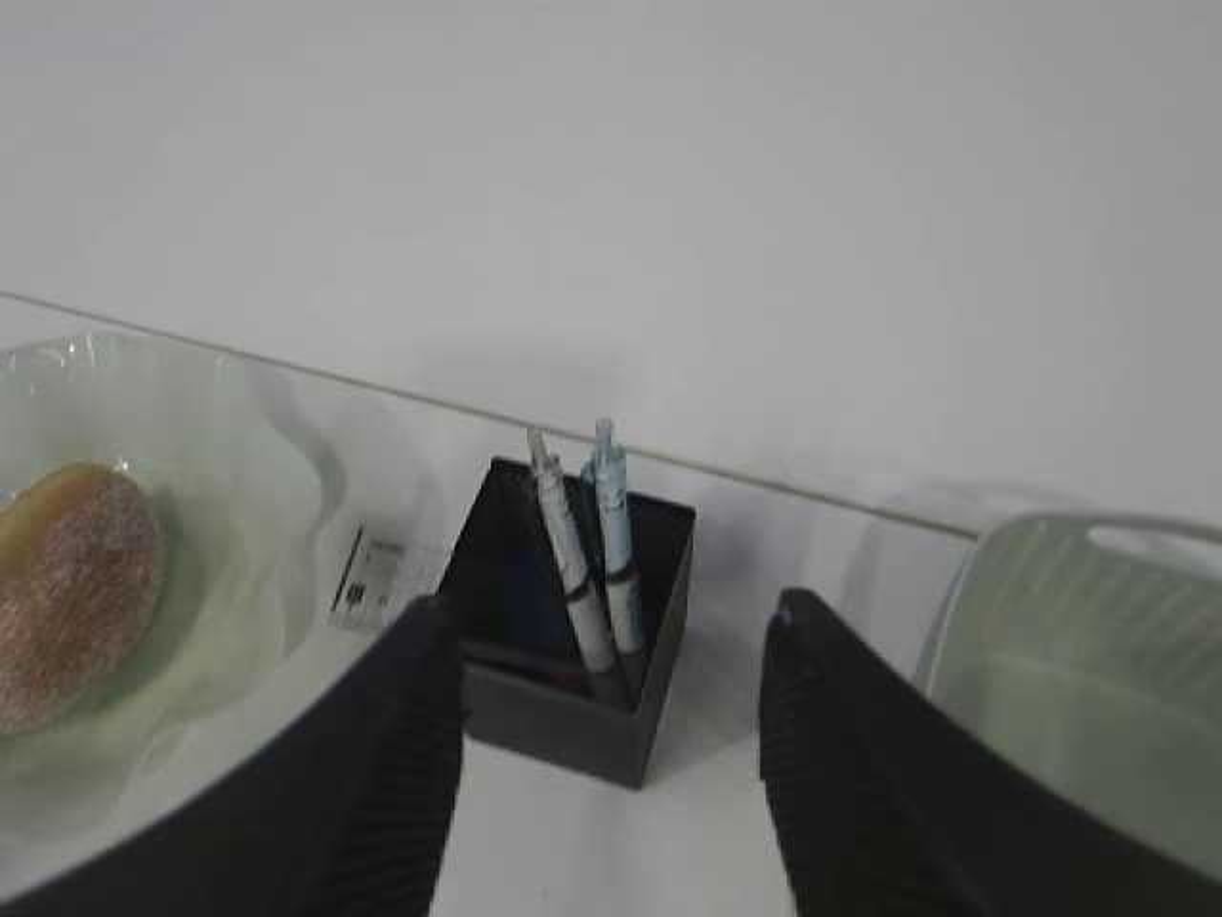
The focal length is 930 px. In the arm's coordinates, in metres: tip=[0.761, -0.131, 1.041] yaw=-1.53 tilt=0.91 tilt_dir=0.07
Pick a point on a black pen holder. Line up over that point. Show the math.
Black pen holder: at (573, 705)
Spot straight below the gripper: (627, 812)
Error right in the image ≈ -0.015 m
Error up in the image ≈ 0.022 m
Image right, in the arm's axes = (cos(yaw), sin(yaw)) = (cos(-1.53), sin(-1.53)) = (0.041, -0.999)
Image up, in the arm's axes = (-sin(yaw), cos(yaw)) = (0.999, 0.041)
Move = error right × image right + error up × image up = -0.015 × (0.041, -0.999) + 0.022 × (0.999, 0.041) = (0.021, 0.016) m
Goal = tip + move = (0.761, -0.131) + (0.021, 0.016) = (0.782, -0.115) m
Length of the move = √(0.021² + 0.016²) = 0.026 m
Lined up to begin with (within 0.02 m)? 0.026 ≥ 0.02, so no
